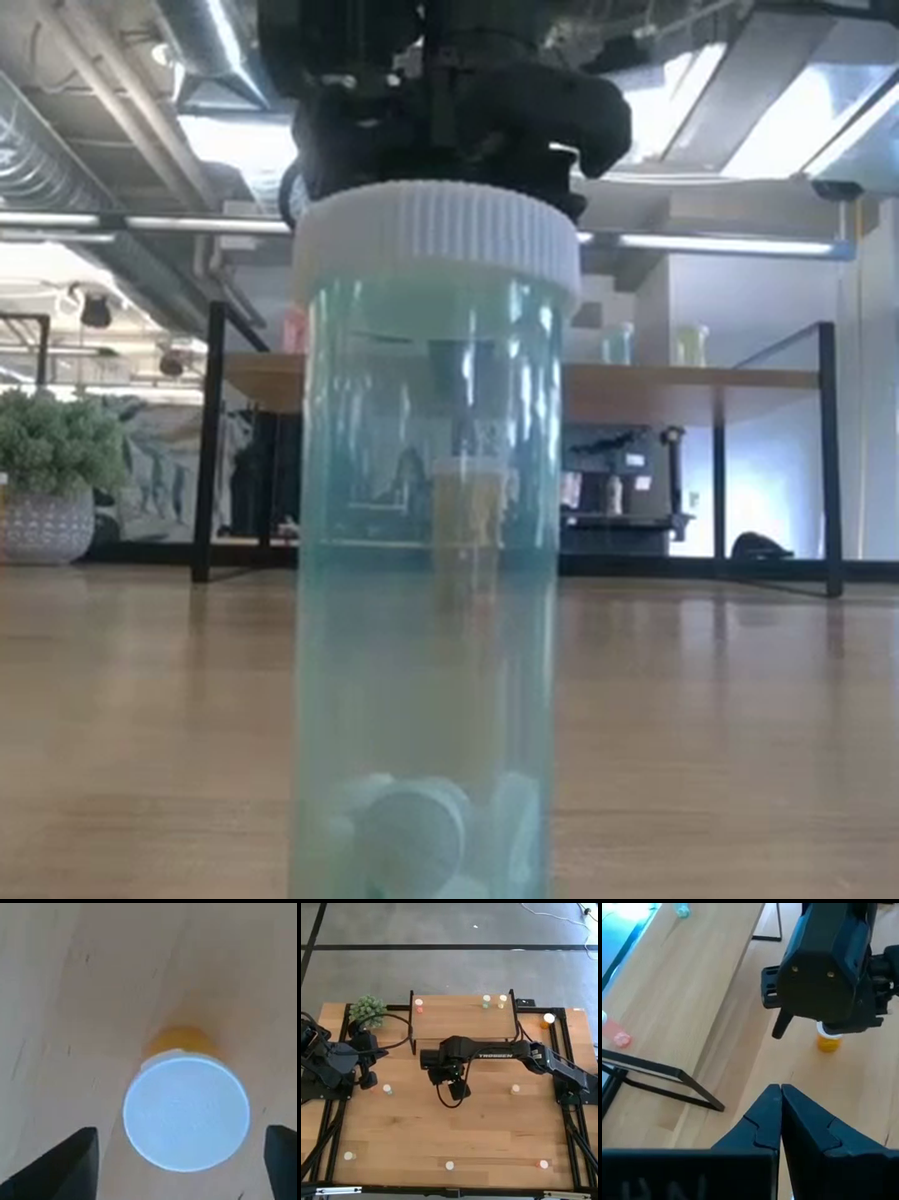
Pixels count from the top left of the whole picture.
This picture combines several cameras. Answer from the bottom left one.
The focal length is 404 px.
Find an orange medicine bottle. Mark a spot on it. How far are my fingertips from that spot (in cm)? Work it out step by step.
Where the fingertips would meet: at (176, 1149), depth ~ 10.9 cm
Orange medicine bottle: at (186, 1112), depth ~ 14.2 cm
Forward = object depth - fingertip depth = 14.2 - 10.9 = 3.3 cm
Right of the fingertips ~ 0.7 cm
Down from the fingertips ~ -0.7 cm
Distance = sqrt(forward**2 + right**2 + down**2) = sqrt(3.3**2 + 0.7**2 + (-0.7)**2) = 3.4 cm
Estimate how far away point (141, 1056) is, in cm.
20.4
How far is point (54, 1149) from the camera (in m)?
0.091
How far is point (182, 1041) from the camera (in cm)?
19.2
